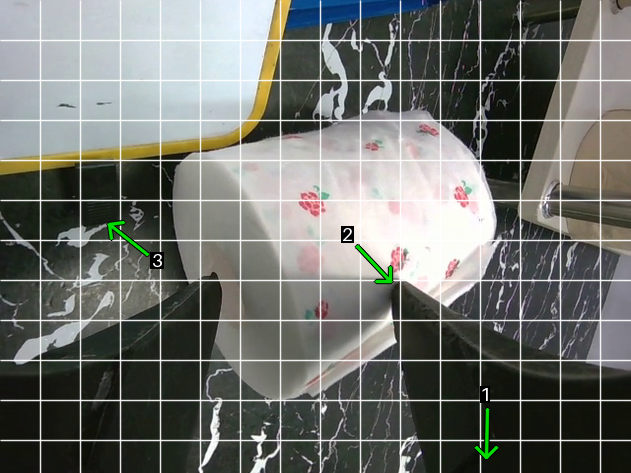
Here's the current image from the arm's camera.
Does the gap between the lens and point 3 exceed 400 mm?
no

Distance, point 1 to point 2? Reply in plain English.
About 74 mm.

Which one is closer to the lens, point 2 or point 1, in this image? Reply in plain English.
That's point 1.

